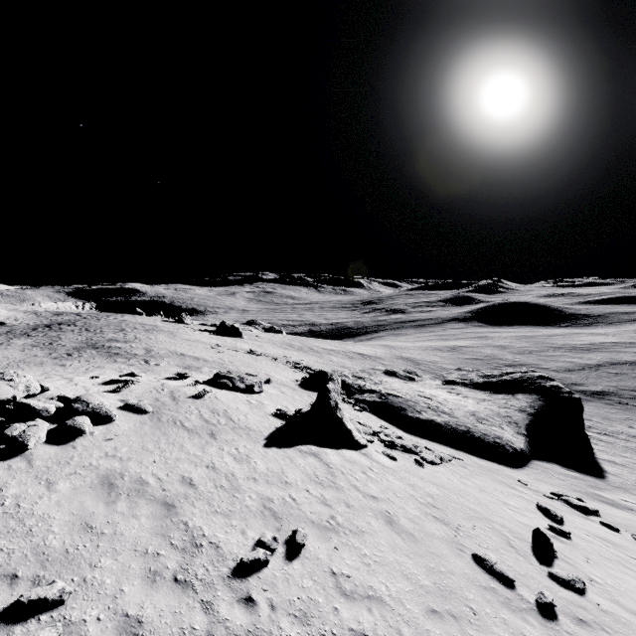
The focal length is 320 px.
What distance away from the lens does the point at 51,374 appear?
1975 cm

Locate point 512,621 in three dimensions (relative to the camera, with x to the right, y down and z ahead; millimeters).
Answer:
(4632, 7238, 7582)

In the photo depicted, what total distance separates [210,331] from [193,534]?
186 ft

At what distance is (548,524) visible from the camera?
13.1 m

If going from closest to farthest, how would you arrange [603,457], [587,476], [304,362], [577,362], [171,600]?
[171,600], [587,476], [603,457], [304,362], [577,362]

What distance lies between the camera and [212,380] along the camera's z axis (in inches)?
757

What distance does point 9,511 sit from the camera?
681 centimetres

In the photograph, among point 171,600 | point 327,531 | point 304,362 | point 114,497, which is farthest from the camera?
point 304,362

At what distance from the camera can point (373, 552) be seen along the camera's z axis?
28.6ft

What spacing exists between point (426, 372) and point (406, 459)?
131 feet

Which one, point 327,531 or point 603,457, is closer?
point 327,531

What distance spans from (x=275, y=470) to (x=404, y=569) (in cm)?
497

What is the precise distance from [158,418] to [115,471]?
3651mm

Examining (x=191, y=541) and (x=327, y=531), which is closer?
(x=191, y=541)

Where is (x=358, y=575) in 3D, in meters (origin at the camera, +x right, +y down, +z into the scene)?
(0.98, 6.30, 7.77)

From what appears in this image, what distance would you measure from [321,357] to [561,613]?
46.1 meters

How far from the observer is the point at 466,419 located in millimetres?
26078

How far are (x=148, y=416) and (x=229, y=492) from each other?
5238mm

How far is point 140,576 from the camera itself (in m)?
6.33

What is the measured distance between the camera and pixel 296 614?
255 inches

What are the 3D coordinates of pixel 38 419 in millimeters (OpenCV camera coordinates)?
(-8584, 3126, 9758)

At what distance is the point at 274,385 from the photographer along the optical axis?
85.1 ft

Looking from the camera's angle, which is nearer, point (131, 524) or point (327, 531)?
point (131, 524)
